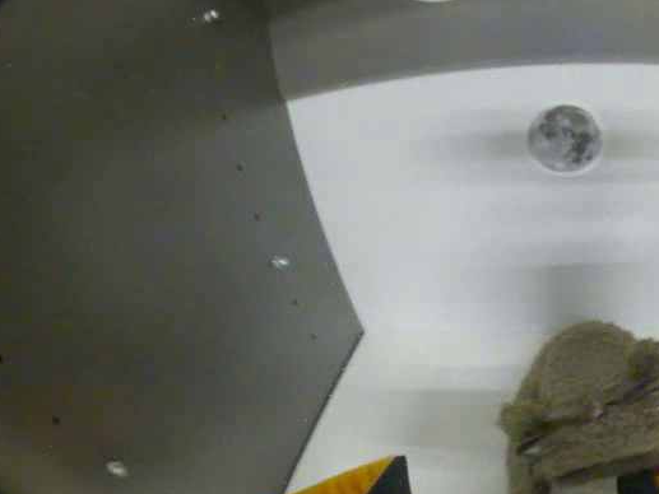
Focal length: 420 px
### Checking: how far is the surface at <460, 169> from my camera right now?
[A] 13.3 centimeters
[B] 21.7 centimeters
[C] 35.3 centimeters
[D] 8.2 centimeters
[B] 21.7 centimeters

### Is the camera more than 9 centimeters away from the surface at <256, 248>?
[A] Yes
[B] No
[A] Yes

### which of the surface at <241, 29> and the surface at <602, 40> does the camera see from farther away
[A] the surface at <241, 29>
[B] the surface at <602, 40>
[A] the surface at <241, 29>

